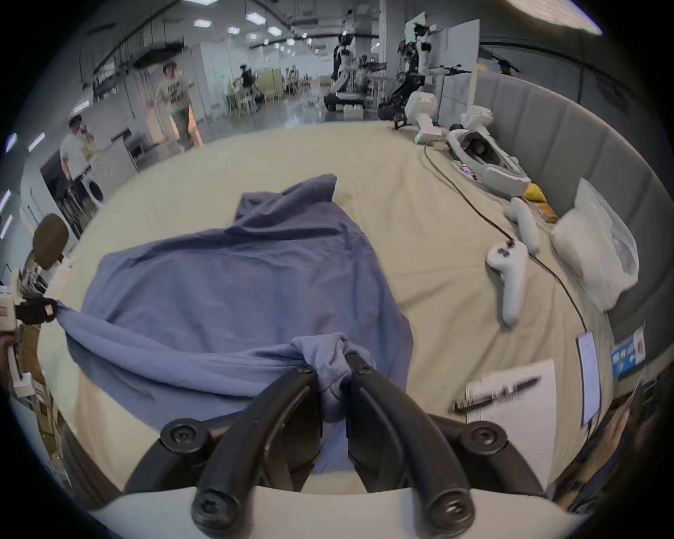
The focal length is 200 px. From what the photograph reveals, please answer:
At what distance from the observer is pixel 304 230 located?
268mm

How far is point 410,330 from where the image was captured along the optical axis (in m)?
0.19

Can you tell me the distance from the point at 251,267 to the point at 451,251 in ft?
0.91

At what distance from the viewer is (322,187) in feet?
0.98

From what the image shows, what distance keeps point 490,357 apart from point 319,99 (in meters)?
5.57

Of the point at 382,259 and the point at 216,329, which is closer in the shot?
the point at 216,329

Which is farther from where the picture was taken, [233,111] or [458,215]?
[233,111]

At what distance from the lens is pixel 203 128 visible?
142.29 inches

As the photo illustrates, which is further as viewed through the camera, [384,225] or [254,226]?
[384,225]

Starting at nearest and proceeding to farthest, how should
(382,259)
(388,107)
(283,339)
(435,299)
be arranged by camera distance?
(283,339)
(435,299)
(382,259)
(388,107)

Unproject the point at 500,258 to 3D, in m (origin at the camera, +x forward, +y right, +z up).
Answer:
(0.224, 0.234, 0.017)

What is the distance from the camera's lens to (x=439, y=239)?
27.1 cm

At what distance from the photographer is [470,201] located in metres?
0.33

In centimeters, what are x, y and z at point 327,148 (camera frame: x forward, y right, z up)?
(48.4, -2.7, 33.2)

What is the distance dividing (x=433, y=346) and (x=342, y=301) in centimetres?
10.9

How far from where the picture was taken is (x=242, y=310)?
0.683ft

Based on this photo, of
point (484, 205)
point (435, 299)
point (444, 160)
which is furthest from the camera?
point (444, 160)

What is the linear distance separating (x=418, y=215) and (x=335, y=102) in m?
3.69

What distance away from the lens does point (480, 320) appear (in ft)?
0.64

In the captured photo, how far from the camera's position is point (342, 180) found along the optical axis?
370 mm

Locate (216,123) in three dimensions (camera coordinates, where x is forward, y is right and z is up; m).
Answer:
(3.665, -3.167, 3.848)

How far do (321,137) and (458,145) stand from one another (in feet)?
1.39

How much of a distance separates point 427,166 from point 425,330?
0.41 meters
